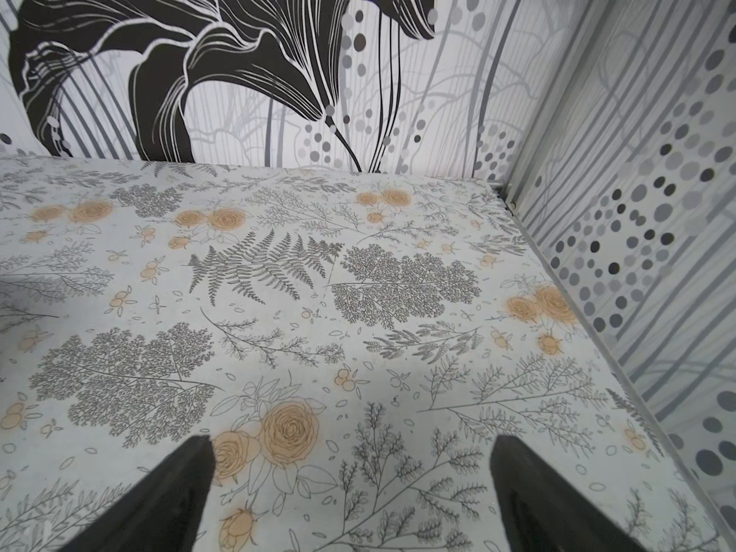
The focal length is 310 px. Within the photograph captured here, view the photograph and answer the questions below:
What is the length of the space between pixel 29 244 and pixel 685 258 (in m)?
0.61

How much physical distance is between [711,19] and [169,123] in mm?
563

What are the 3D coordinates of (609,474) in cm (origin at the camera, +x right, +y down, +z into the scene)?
(16.3, 12.6, 21.9)

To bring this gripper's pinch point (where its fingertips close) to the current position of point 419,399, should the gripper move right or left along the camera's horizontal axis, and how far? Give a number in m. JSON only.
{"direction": "right", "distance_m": 0.043}

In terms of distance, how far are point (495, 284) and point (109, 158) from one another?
521 mm

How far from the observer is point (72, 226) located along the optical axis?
1.010ft

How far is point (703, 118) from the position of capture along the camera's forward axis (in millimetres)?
281

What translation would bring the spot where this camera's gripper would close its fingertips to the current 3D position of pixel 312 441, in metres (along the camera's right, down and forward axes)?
(-0.034, 0.052, 0.110)

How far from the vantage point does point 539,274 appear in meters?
0.35

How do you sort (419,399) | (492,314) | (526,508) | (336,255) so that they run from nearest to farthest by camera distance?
(526,508), (419,399), (492,314), (336,255)

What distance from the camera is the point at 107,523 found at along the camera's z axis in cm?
5.9

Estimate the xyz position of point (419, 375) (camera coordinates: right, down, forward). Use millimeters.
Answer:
(40, 74, 249)

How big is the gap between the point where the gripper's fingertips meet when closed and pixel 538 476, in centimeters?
4.9

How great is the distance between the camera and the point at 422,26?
0.36m

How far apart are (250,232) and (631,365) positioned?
419mm

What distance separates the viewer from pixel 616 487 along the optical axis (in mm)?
213

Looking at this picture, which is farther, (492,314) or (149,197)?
(149,197)

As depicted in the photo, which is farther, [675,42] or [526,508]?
[675,42]

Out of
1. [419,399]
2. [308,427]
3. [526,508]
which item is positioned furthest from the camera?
[419,399]

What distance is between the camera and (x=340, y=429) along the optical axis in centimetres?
21.3

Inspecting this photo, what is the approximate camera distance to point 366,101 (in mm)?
406

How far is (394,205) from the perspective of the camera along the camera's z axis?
404mm

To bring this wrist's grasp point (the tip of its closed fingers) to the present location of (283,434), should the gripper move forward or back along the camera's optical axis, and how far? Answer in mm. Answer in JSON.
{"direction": "forward", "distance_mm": 111}

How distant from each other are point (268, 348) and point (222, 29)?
33.9 cm

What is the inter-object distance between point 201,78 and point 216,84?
1.7 cm

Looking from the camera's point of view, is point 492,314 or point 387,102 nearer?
point 492,314

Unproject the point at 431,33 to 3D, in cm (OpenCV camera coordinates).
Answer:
(7.4, -26.7, 36.9)
